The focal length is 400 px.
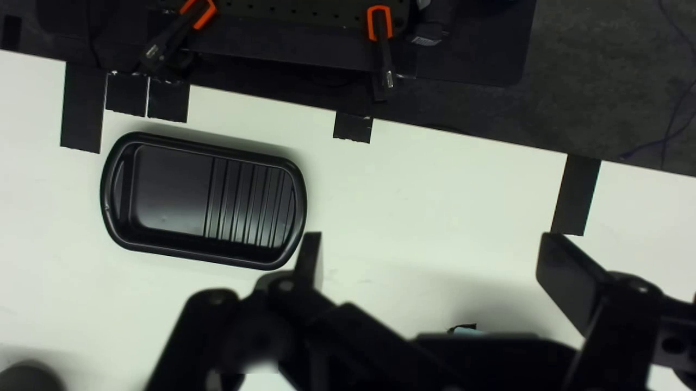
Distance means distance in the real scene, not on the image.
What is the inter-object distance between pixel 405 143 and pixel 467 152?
0.09 metres

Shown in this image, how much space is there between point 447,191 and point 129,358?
0.52m

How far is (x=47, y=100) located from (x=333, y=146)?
36.5 cm

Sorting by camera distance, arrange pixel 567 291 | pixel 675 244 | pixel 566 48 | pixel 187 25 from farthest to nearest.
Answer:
pixel 566 48, pixel 675 244, pixel 187 25, pixel 567 291

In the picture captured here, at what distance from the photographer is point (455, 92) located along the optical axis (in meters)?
1.32

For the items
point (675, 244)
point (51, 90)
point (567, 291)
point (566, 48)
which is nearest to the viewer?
point (567, 291)

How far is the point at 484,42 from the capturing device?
508mm

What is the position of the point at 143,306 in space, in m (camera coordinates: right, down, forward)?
(-0.291, 0.155, 0.565)

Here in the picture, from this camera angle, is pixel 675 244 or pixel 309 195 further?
pixel 675 244

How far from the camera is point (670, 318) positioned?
11.0 centimetres

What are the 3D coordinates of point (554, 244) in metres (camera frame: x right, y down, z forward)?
(0.075, 0.017, 0.146)

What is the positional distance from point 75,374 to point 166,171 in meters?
0.34

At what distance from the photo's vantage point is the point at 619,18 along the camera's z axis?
129.7 centimetres

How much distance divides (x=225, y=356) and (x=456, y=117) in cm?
133.7

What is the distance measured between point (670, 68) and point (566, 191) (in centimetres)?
117.1

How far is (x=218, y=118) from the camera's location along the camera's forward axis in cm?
52.0

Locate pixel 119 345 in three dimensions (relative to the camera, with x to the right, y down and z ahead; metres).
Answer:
(-0.331, 0.215, 0.576)

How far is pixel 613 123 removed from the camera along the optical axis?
1362mm

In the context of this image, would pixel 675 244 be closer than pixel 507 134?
Yes

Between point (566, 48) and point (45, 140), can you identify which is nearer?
point (45, 140)

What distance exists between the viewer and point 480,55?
51.1cm

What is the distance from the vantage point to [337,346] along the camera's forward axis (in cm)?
8.6

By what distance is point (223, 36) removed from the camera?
0.49m
